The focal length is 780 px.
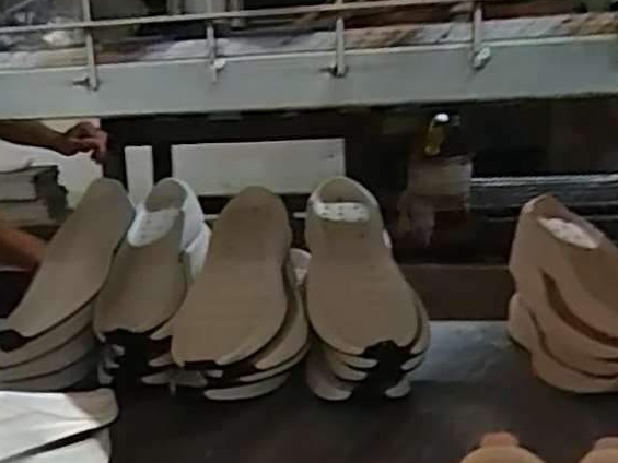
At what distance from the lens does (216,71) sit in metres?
0.408

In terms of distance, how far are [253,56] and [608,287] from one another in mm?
607

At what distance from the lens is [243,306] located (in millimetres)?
866

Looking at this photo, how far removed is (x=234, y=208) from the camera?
101.0 cm

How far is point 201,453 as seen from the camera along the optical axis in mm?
839

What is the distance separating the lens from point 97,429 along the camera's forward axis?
64.3 cm

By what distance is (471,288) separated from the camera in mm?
1696

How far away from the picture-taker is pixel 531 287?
95.1cm

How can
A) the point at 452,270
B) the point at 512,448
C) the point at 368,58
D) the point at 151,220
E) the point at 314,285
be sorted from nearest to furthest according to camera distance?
the point at 368,58, the point at 512,448, the point at 314,285, the point at 151,220, the point at 452,270

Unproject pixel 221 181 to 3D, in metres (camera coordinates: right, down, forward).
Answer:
(-0.245, -0.139, 2.173)

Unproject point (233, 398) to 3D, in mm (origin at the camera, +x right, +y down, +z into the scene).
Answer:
(-83, 182, 855)

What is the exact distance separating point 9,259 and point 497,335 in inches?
37.68

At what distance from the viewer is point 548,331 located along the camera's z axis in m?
0.884

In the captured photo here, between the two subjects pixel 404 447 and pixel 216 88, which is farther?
pixel 404 447

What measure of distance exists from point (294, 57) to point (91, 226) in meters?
0.617

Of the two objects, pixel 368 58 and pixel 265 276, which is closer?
pixel 368 58

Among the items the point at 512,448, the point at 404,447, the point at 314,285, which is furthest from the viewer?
the point at 314,285

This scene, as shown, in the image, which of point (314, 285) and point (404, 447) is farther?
point (314, 285)

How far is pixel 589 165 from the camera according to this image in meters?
2.301

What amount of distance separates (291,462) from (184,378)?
140 mm

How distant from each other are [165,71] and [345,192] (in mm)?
602

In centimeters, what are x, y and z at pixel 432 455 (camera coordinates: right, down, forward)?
(11.4, 20.8, 74.2)

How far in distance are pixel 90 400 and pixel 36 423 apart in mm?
70
